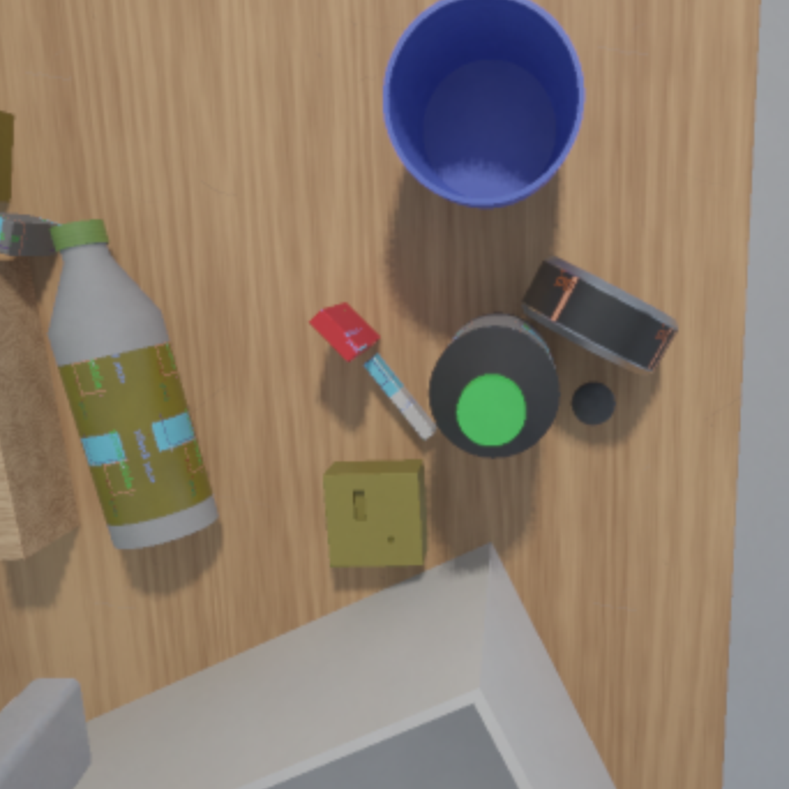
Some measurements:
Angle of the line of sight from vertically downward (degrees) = 12
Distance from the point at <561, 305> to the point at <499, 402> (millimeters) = 95
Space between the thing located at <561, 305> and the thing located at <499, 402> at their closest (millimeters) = 6
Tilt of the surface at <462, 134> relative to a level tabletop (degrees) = 0
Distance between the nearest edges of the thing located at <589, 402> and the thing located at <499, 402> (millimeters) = 16
